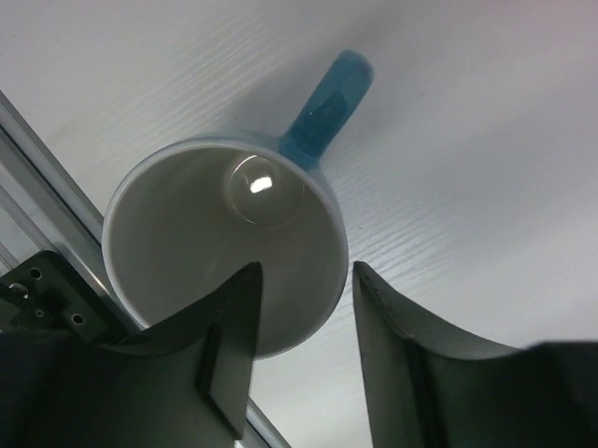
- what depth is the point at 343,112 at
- 120 mm
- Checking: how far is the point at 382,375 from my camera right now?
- 90 mm
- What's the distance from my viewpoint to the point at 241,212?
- 218 mm
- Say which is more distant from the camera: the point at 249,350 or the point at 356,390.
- the point at 356,390
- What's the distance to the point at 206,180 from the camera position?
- 188 mm
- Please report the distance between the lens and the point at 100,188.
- 226 mm
